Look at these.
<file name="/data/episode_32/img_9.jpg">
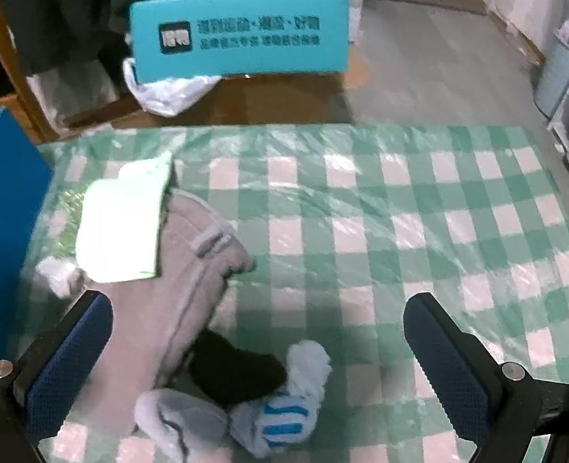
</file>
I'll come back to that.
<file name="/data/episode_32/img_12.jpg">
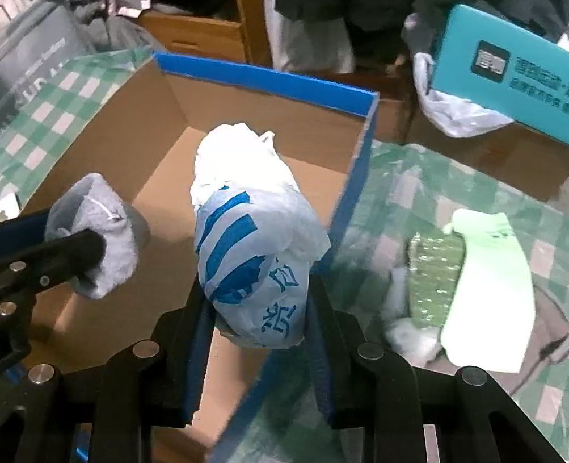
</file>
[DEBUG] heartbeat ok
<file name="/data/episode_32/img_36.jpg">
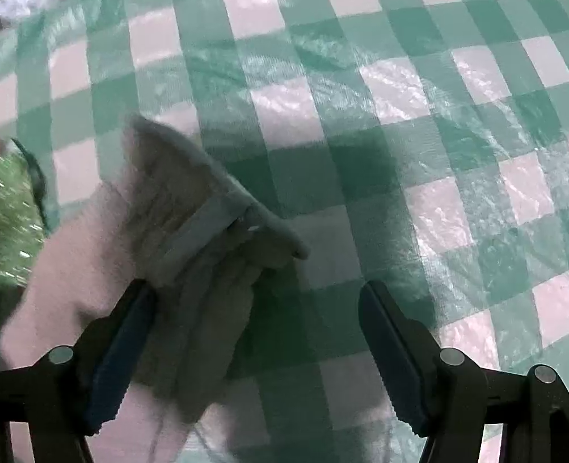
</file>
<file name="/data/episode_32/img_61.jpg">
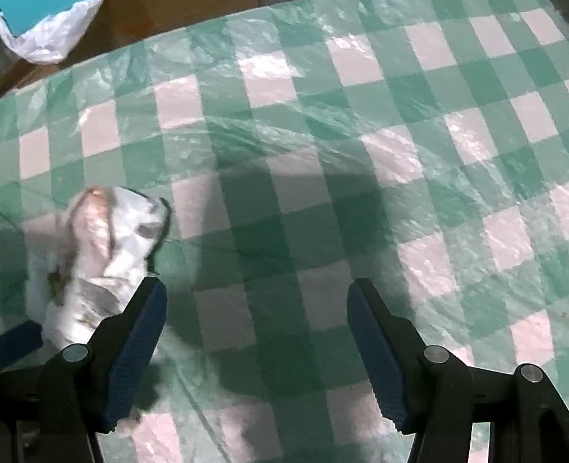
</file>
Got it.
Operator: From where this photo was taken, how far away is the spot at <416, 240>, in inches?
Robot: 7.7 inches
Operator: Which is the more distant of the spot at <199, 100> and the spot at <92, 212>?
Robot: The spot at <199, 100>
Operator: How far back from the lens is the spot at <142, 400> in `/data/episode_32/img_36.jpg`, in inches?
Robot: 5.1 inches
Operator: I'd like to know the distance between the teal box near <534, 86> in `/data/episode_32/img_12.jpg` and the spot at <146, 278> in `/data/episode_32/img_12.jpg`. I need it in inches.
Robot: 21.8 inches
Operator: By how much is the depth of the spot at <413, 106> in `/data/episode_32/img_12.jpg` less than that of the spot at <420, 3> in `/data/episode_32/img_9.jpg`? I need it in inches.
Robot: 27.5 inches
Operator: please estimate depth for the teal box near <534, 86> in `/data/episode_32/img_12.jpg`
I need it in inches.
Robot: 14.8 inches
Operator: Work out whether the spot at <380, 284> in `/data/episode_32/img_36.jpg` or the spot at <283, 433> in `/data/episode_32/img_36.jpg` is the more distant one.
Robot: The spot at <283, 433> in `/data/episode_32/img_36.jpg`
